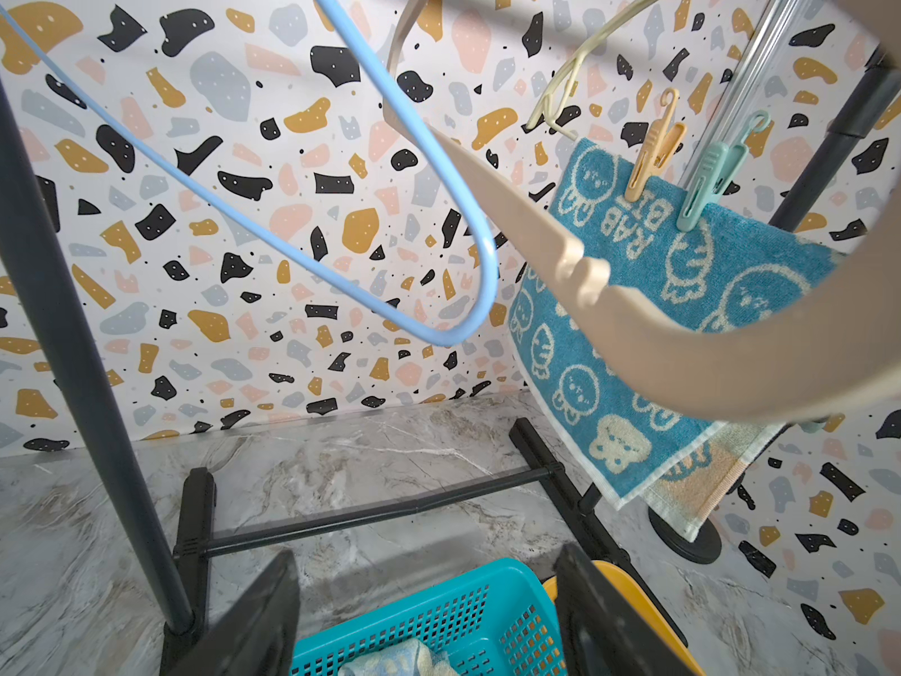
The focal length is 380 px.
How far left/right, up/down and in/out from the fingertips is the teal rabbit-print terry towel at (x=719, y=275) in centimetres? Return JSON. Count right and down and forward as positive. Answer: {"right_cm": 22.1, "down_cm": -0.7, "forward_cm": 21.6}
